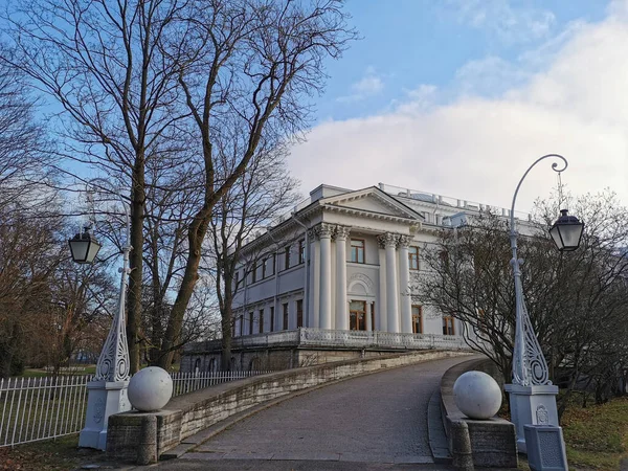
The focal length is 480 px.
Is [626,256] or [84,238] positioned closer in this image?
[84,238]

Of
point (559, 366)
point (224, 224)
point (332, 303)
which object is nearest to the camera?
point (559, 366)

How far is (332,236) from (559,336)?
2156cm

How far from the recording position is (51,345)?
22.2 metres

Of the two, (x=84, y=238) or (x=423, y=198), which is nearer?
(x=84, y=238)

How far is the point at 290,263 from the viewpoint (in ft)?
123

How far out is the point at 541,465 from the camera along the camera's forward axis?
280 inches

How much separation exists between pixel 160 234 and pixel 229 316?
11226 mm

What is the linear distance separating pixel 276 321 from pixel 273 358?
1026 centimetres

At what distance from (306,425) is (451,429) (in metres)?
3.98

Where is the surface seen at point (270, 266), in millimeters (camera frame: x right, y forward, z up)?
(-3735, 41469, -2655)

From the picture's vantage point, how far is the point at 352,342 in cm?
2845

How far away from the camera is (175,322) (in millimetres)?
13094

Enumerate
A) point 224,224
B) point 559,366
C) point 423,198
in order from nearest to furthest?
point 559,366
point 224,224
point 423,198

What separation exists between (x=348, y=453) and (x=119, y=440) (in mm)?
3657

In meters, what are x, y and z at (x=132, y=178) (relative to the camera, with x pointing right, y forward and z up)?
(-4.31, 11.45, 1.35)

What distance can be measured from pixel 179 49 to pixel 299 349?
1700 centimetres

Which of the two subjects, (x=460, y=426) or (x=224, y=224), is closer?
(x=460, y=426)

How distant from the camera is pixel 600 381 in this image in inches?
702

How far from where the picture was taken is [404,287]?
3462 cm

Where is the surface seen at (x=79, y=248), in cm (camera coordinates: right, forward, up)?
(-455, 934, -25)

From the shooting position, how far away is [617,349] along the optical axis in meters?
13.4

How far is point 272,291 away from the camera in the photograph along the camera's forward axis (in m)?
39.6
